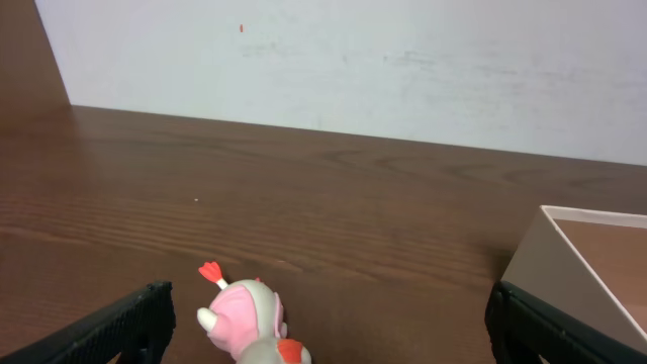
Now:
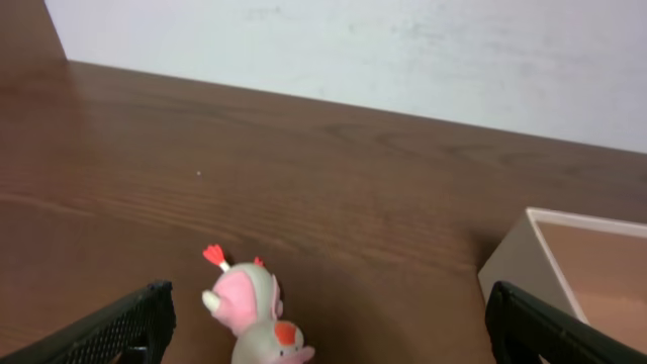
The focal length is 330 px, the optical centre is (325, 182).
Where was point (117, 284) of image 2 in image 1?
hidden
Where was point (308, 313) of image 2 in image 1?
[315, 336]
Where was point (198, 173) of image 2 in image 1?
[196, 200]
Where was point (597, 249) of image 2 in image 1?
[623, 248]
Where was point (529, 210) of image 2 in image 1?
[543, 207]
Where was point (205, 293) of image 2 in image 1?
[201, 311]
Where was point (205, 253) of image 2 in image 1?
[201, 269]
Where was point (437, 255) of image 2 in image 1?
[450, 270]
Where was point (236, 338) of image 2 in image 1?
[234, 360]
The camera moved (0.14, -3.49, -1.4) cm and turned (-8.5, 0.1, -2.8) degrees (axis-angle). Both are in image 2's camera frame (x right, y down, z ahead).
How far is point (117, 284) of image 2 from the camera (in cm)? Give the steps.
Match in image 1: hidden, so can't triangulate
Depth by eye ≈ 29.3 cm
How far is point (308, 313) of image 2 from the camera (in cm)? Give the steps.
Match in image 1: (315, 336)
Lens distortion: small
Without the rotation = (315, 336) rotated by (8.5, -0.1, 2.8) degrees = (309, 279)
Shift in y = 279 − 313 = -34 px
Pixels from centre = 279 − 182 = 97 px
Depth = (focal length × move down − pixels from centre × move ahead) ÷ shift = (330 × (-3.49) − 97 × (-1.4)) ÷ (-34) = (-1151.7 − (-135.8)) ÷ (-34) = -1015.9 ÷ (-34) = 29.9 cm
